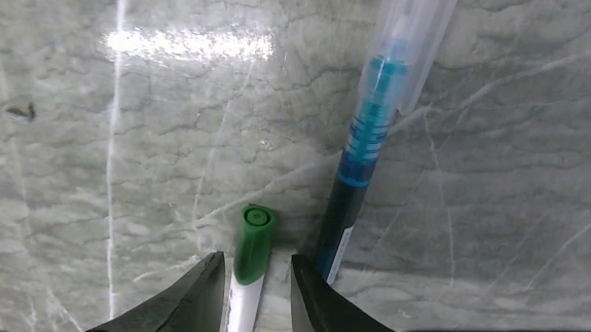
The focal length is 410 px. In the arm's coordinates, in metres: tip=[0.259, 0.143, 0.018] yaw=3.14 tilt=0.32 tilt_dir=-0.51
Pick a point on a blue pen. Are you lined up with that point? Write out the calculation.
Blue pen: pixel (371, 121)
Where the gripper would land: (255, 262)
Error right in the picture ≈ 0.033 m
Error up in the picture ≈ 0.063 m
Picture right, in the arm's axes = (cos(yaw), sin(yaw)) = (cos(3.14), sin(3.14)) = (-1.000, 0.002)
Picture up, in the arm's axes = (-sin(yaw), cos(yaw)) = (-0.002, -1.000)
Move = error right × picture right + error up × picture up = 0.033 × (-1.000, 0.002) + 0.063 × (-0.002, -1.000) = (-0.033, -0.063) m
Goal = tip + move = (0.259, 0.143) + (-0.033, -0.063) = (0.226, 0.080) m
Length of the move = √((-0.033)² + (-0.063)²) = 0.071 m
Lined up (within 0.02 m)? 0.071 ≥ 0.02, so no
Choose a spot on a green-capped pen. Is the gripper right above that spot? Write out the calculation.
Green-capped pen: pixel (253, 238)
Where the gripper would land: (255, 262)
Error right in the picture ≈ 0.001 m
Error up in the picture ≈ 0.015 m
Picture right, in the arm's axes = (cos(yaw), sin(yaw)) = (cos(3.14), sin(3.14)) = (-1.000, 0.002)
Picture up, in the arm's axes = (-sin(yaw), cos(yaw)) = (-0.002, -1.000)
Move = error right × picture right + error up × picture up = 0.001 × (-1.000, 0.002) + 0.015 × (-0.002, -1.000) = (-0.001, -0.015) m
Goal = tip + move = (0.259, 0.143) + (-0.001, -0.015) = (0.258, 0.128) m
Length of the move = √((-0.001)² + (-0.015)²) = 0.015 m
Lined up (within 0.02 m)? 0.015 < 0.02, so yes
